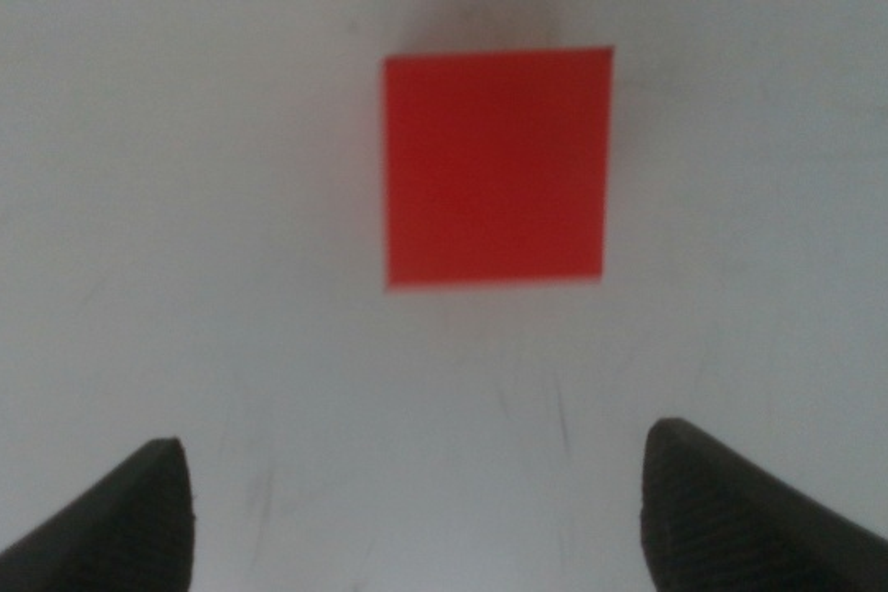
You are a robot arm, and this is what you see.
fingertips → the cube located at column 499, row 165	8 cm.
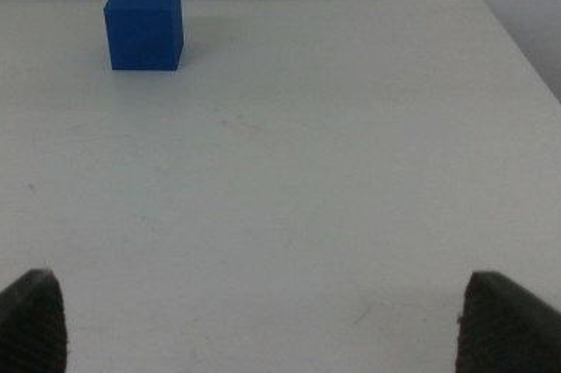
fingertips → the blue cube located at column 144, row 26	40 cm.
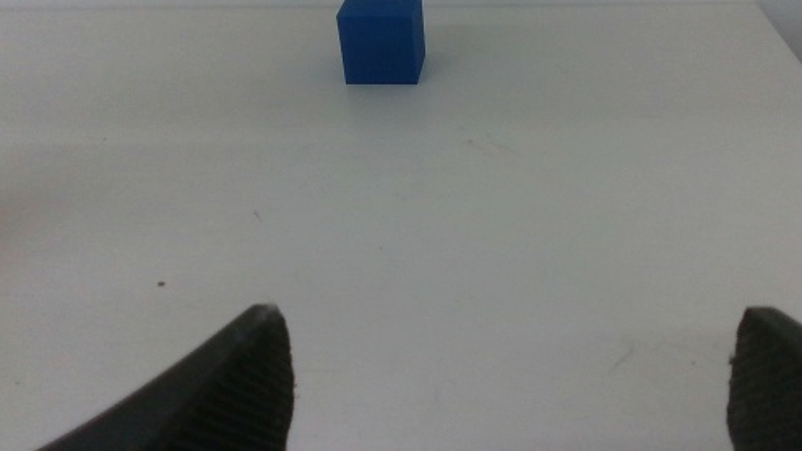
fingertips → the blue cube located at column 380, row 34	40 cm.
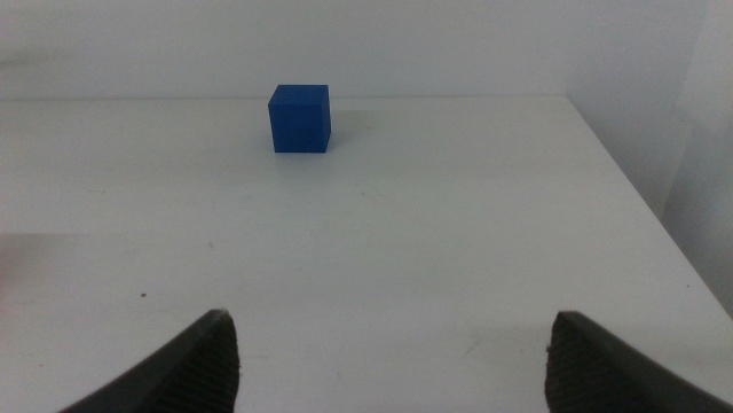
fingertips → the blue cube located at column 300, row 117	40 cm.
